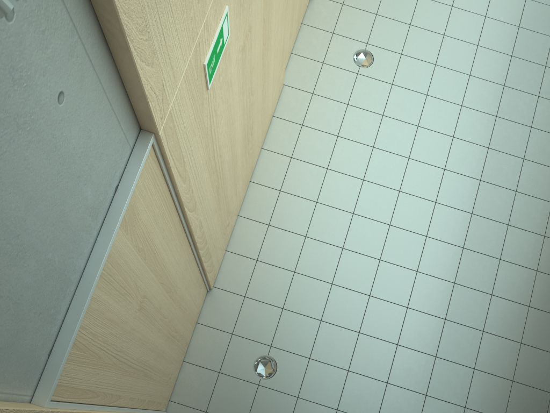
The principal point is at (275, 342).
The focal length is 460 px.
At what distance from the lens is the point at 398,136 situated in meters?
3.99

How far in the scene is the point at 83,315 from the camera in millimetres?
1572

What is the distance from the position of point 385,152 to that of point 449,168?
22.4 inches

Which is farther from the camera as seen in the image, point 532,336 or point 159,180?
point 532,336

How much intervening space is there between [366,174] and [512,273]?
1485mm

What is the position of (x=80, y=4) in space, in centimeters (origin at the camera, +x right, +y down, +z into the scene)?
(-48, -84, 114)

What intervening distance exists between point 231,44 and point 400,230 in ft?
6.99

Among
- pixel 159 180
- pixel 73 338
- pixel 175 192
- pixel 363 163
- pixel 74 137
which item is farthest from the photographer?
pixel 363 163

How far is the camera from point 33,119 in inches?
43.2

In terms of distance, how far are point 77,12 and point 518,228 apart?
377 cm

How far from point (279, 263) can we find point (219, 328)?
0.73 m

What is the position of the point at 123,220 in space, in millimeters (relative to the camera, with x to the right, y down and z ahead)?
(-556, -452, 1678)

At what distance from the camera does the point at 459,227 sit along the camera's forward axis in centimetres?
387

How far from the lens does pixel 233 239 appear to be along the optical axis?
377cm

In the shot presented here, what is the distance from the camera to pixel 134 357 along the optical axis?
2.32 meters

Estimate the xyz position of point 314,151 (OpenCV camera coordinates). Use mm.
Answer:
(340, -1651, 3931)

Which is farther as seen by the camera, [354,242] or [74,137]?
[354,242]

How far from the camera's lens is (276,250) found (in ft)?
12.4

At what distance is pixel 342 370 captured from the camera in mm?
3626

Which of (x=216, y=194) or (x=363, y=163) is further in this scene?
(x=363, y=163)

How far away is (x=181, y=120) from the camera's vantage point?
1.86 metres

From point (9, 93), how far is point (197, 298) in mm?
2387

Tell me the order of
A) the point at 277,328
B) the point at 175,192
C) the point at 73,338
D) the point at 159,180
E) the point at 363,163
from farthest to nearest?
the point at 363,163 > the point at 277,328 > the point at 175,192 > the point at 159,180 > the point at 73,338
